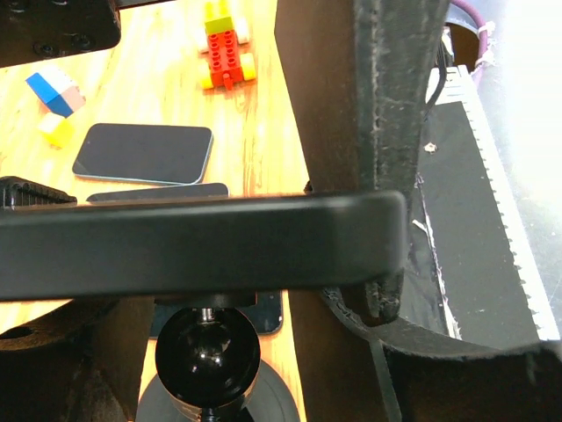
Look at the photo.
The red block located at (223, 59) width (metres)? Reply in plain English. A grasp on the red block located at (223, 59) requires a jaw opening of about 0.035 metres.
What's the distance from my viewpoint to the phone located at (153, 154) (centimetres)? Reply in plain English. Seen from the camera, the phone located at (153, 154) lies at a depth of 39.4 centimetres.
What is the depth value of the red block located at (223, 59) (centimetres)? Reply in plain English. The red block located at (223, 59) is at a depth of 41.1 centimetres.
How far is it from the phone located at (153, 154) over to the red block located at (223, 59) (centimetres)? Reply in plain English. Going straight from the phone located at (153, 154) to the red block located at (223, 59) covers 12.9 centimetres.
